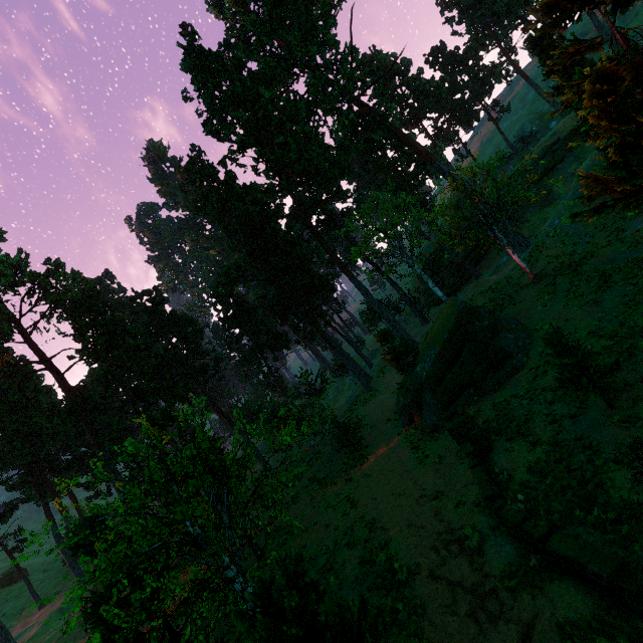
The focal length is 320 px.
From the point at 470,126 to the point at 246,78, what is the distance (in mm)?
39657

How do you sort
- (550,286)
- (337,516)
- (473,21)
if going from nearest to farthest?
(337,516) → (550,286) → (473,21)

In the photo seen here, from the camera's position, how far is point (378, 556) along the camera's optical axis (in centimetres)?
1384

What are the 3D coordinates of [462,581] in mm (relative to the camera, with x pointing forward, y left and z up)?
(10539, -4627, -8514)

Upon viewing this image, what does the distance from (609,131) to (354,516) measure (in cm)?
2038

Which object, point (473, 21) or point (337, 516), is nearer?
point (337, 516)

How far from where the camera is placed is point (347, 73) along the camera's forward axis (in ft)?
109

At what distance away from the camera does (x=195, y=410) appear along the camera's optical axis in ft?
33.5

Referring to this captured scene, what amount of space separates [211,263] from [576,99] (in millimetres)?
72442

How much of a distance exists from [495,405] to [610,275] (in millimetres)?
10227

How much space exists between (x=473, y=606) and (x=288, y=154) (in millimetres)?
35855

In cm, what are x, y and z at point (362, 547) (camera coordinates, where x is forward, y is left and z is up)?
(1509, -191, -1059)

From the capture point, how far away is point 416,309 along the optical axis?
43688 millimetres

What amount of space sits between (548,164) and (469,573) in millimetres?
47404

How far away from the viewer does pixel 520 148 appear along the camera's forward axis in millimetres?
57312

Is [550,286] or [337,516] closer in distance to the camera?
[337,516]

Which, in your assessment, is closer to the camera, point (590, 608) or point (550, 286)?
point (590, 608)

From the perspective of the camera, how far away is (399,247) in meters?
36.8

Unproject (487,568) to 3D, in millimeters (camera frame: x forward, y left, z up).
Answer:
(10031, -5188, -7696)

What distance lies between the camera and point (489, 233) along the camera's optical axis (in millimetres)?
24453

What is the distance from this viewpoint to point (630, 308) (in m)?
15.7

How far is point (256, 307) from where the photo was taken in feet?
140

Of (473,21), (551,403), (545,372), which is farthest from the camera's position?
(473,21)
